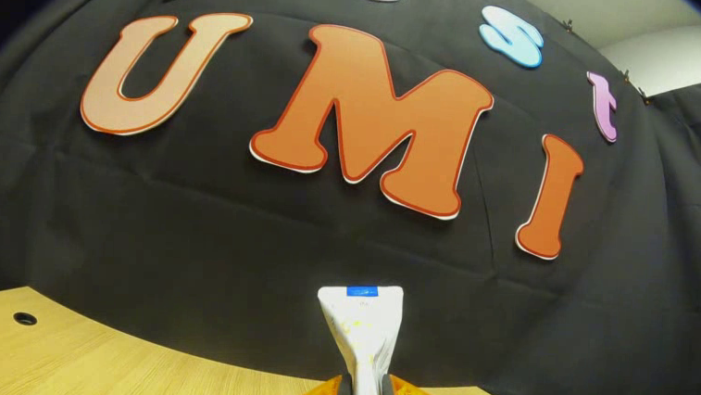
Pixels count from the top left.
Q1. What is the Euclidean distance between the surface at <484, 248> and the toothpaste near <363, 330>? Roughly is fine.
A1. Roughly 491 millimetres

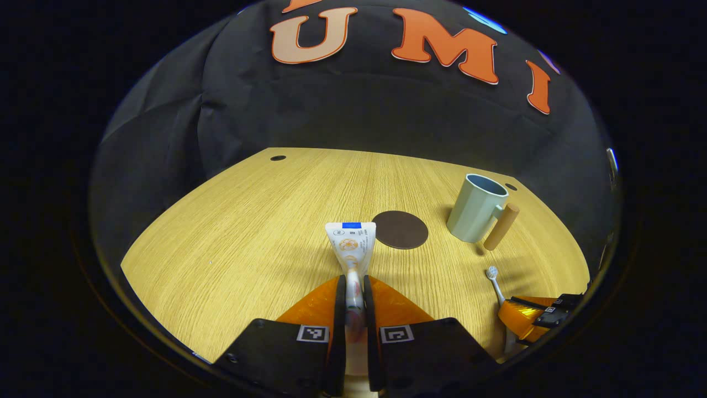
Q2. What is the Euclidean distance between the toothpaste near <351, 246> and the cup near <475, 209>? Roughly is fine.
A2. Roughly 199 millimetres

